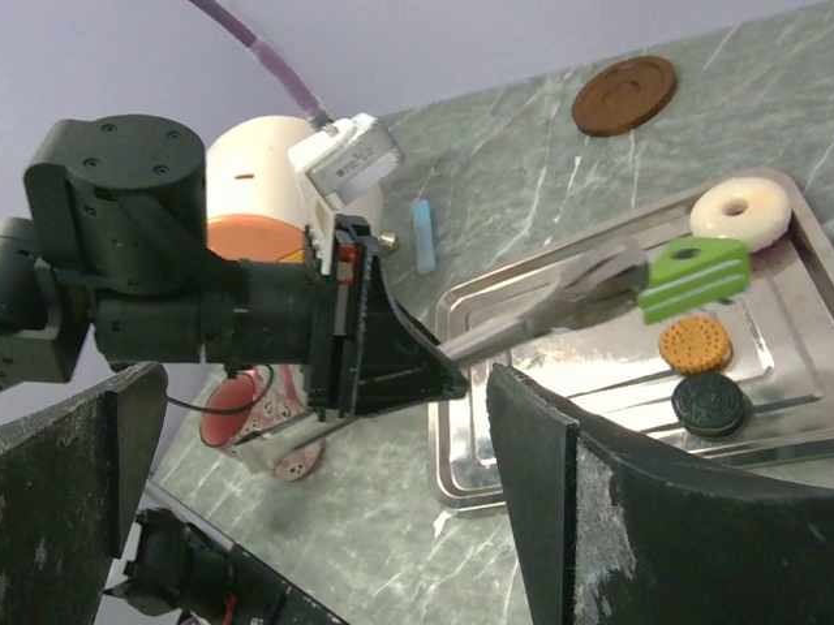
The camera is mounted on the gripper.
Input: From what you can see on screen, is the green treat up or down from the steel tray @ 809,361? Return JSON.
Output: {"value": "up"}
Input: Which direction must the green treat be moved, horizontally, to be centred in the photograph? Return JSON.
Output: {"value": "left"}
Input: left or right: which way must the steel tray @ 809,361 shift to be centred horizontally in the frame? Return JSON.
Output: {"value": "left"}
Input: Is the green treat too wide to go between the gripper's fingers at their full opening of 4 inches? Return JSON.
Output: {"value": false}
